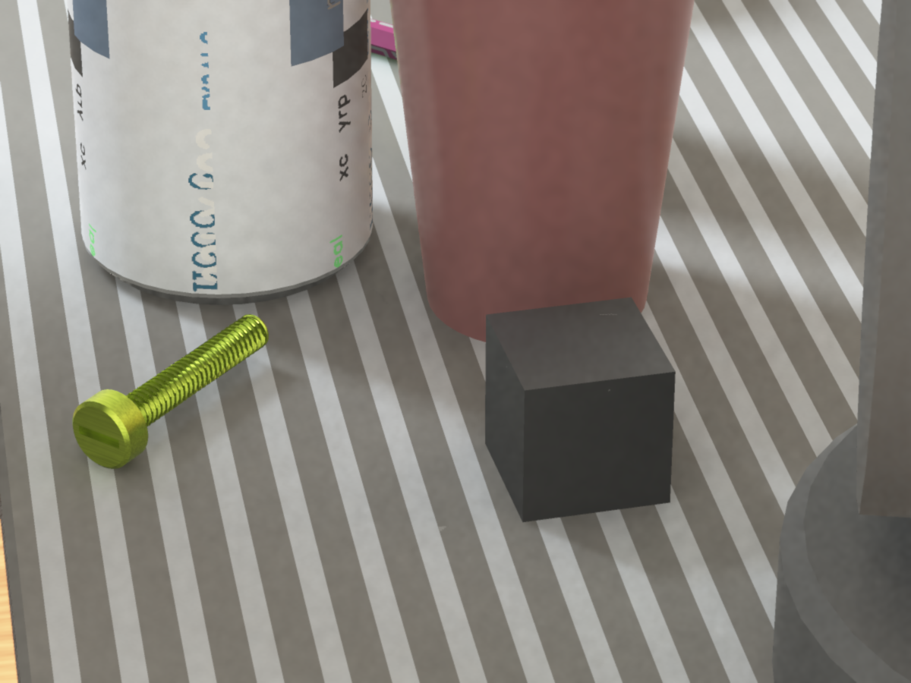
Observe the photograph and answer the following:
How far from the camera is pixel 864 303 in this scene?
0.584 meters

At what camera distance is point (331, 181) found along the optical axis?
2.338 ft

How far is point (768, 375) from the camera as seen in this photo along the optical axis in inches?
27.34

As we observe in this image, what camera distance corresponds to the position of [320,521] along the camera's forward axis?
645 mm

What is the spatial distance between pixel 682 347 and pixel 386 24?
16.4 cm

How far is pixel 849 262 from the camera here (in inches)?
29.04

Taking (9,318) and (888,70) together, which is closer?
(888,70)

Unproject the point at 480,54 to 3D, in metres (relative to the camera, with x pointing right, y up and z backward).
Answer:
(0.005, 0.058, -0.663)

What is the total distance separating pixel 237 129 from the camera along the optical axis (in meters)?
0.694

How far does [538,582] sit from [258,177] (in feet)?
0.410

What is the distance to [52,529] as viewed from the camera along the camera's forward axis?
643mm

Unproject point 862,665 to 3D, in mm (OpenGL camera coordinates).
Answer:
(68, -54, -547)

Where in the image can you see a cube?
[578,409]

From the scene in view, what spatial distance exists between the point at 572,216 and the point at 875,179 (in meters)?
0.135

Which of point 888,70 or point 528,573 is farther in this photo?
point 528,573

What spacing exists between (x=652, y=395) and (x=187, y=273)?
125mm

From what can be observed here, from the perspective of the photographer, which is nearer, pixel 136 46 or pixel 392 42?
pixel 136 46

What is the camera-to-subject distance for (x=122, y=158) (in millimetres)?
705
